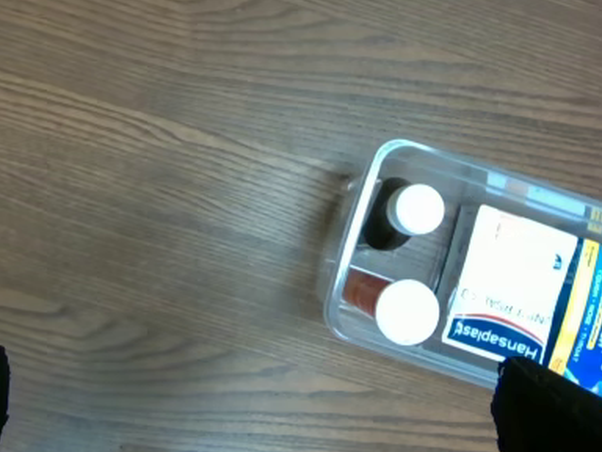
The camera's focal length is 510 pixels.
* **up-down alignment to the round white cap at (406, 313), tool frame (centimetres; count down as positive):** 10.3
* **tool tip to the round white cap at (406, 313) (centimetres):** 19.6
